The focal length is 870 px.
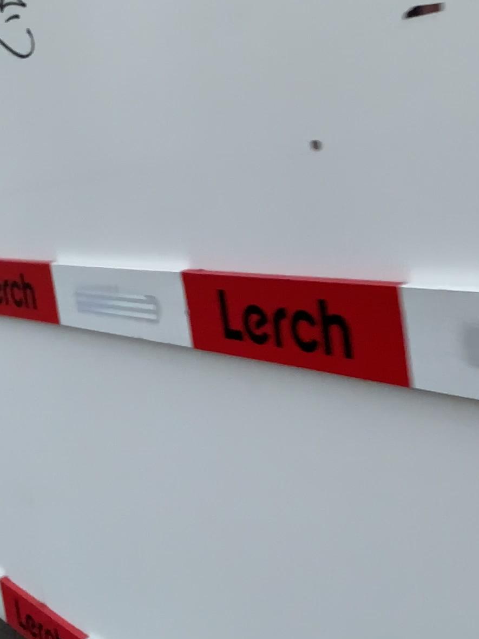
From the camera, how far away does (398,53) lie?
1.11 m

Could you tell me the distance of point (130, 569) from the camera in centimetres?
204

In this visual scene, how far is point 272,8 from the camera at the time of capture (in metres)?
1.26

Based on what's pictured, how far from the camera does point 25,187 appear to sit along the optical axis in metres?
1.99

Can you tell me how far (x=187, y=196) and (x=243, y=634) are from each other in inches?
33.9

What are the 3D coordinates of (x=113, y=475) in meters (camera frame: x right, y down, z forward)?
(-0.29, 0.36, 2.00)

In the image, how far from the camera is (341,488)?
4.64 feet

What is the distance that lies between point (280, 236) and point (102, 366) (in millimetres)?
697

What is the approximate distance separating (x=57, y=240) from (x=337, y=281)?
0.86 m

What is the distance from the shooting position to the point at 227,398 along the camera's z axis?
1.59 meters

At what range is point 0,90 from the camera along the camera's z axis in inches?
77.9

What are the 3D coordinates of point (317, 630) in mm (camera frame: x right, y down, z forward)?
(133, 537, 1553)

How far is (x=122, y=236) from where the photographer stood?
68.0 inches

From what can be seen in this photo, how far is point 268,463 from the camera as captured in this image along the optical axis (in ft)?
5.07

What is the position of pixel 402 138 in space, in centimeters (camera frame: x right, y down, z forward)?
(21, -24, 114)
